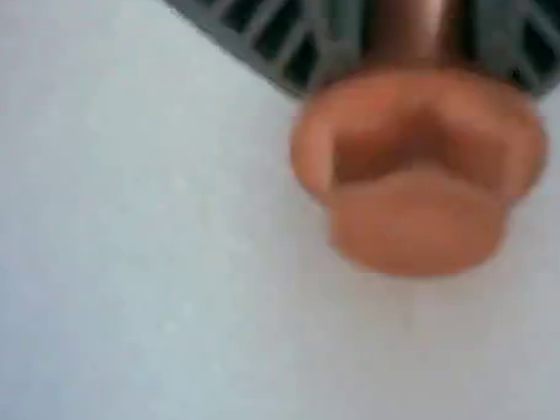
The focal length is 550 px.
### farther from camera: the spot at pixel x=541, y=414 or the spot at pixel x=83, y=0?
That would be the spot at pixel x=541, y=414.

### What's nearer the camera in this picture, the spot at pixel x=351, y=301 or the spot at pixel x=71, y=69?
The spot at pixel x=71, y=69 is in front.

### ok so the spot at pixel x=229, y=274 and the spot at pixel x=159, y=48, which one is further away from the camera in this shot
The spot at pixel x=229, y=274 lies farther out.

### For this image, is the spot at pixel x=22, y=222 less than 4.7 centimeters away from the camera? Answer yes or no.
No.

